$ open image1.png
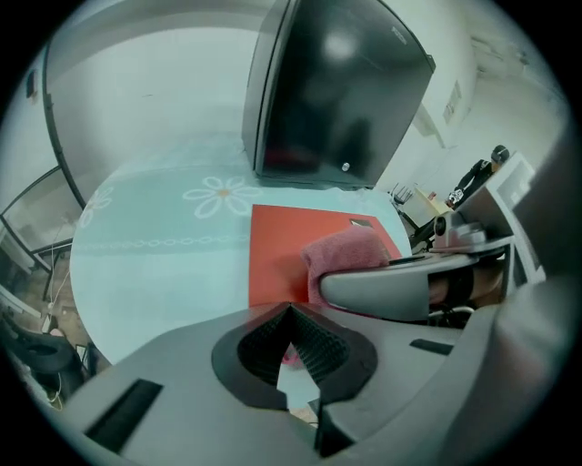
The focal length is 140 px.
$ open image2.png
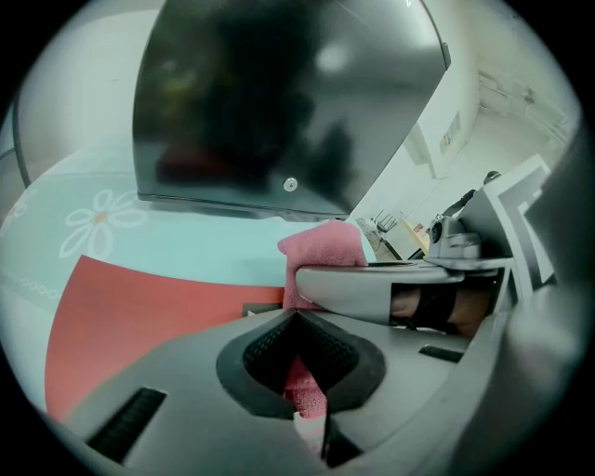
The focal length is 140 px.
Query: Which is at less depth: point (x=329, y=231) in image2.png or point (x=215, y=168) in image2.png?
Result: point (x=329, y=231) in image2.png
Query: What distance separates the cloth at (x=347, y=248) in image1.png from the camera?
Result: 3.7 in
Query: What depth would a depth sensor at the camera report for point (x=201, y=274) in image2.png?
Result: 5.2 in
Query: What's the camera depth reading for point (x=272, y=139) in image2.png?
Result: 5.5 in
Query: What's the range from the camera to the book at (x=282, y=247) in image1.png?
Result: 6.3 in
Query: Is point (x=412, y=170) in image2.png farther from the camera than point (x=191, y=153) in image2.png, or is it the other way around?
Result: point (x=412, y=170) in image2.png
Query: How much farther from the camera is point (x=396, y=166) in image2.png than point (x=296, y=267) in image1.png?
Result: 40.5 in
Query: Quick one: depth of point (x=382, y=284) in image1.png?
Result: 2.6 in
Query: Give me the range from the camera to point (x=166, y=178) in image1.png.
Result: 9.8 in
